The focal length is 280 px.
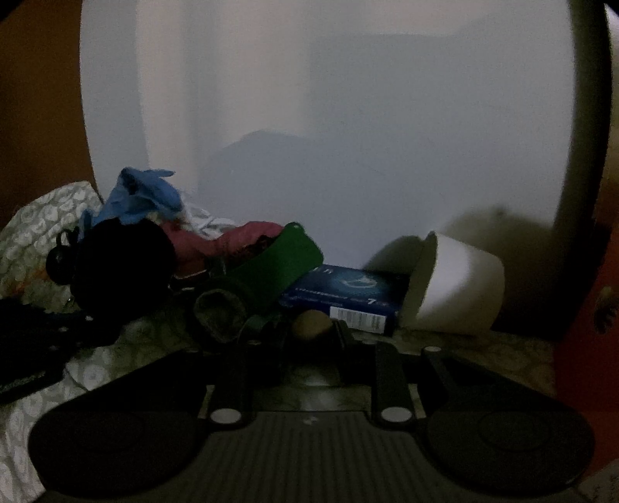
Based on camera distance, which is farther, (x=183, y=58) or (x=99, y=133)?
(x=99, y=133)

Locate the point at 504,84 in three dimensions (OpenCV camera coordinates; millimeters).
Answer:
(129, -122, 133)

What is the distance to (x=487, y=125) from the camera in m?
0.15

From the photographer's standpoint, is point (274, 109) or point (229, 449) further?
point (274, 109)

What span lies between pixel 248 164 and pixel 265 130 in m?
0.03

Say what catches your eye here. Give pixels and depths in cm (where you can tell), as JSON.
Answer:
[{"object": "tipped white cup", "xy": [457, 286], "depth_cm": 14.6}, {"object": "dark green pouch", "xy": [221, 310]}, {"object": "blue box", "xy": [348, 290]}]

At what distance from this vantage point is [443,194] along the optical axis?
192 millimetres

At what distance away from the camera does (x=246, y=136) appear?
22.5cm

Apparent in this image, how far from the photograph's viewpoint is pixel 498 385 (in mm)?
62

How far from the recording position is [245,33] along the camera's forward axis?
0.18 meters

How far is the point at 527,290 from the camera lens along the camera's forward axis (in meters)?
0.19

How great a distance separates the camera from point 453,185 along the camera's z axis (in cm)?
18.6

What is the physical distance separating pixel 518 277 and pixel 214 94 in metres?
0.30

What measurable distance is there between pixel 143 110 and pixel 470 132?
31.1cm

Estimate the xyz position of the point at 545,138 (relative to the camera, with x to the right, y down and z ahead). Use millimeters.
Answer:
(162, -89, 137)

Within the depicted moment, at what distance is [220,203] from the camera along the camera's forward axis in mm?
262

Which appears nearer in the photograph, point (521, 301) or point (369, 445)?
point (369, 445)

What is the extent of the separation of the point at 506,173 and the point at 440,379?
0.17 meters
